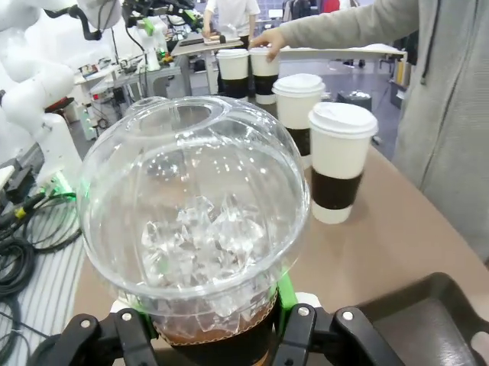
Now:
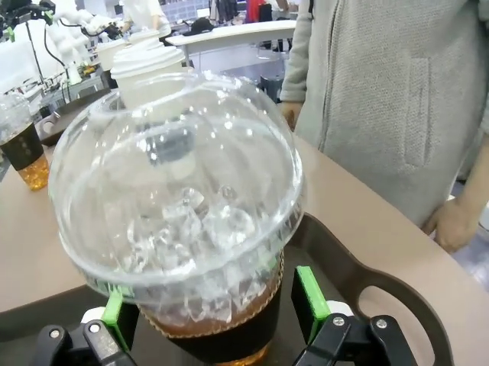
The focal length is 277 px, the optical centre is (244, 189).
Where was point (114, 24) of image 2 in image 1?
[197, 16]
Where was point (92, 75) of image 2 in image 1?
[171, 64]
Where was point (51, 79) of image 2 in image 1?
[126, 61]
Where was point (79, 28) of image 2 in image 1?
[162, 17]
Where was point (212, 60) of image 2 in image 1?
[284, 65]
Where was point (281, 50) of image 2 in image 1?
[351, 64]
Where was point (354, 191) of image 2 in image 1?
[469, 258]
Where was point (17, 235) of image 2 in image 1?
hidden
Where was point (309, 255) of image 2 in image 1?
[446, 309]
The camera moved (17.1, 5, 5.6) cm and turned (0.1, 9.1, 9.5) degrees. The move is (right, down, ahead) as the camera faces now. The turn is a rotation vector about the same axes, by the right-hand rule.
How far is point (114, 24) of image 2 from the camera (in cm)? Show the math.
Same point in image 1: (197, 16)
Lens distortion: too large to triangulate
Depth by eye ≈ 199.8 cm
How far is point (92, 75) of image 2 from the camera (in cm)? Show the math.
Same point in image 1: (171, 64)
Lens distortion: too large to triangulate
Depth by eye ≈ 201.1 cm
